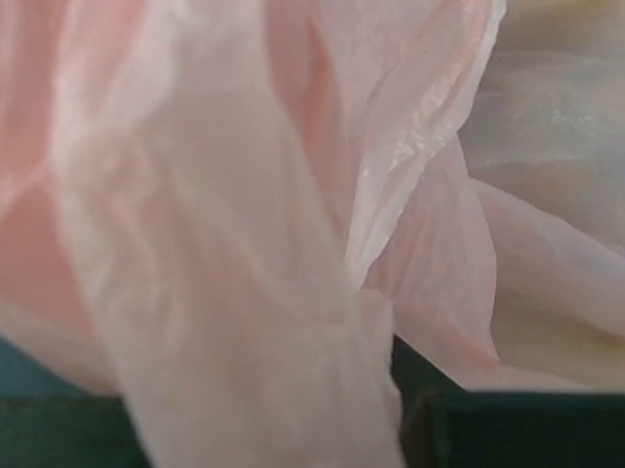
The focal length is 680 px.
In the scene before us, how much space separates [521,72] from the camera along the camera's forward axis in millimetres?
316

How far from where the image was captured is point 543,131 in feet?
0.997

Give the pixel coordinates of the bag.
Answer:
[237, 299]

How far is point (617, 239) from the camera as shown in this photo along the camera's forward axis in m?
0.285

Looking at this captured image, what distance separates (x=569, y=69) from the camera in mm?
309

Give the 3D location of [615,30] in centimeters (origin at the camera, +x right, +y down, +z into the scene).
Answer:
(14.2, -9.6, 30.9)

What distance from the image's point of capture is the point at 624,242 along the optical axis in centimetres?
28.4

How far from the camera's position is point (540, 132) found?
0.304 m

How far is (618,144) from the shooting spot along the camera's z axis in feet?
0.960

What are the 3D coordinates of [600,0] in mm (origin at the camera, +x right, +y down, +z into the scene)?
(137, -111, 311)

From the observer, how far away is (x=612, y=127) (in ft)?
0.970
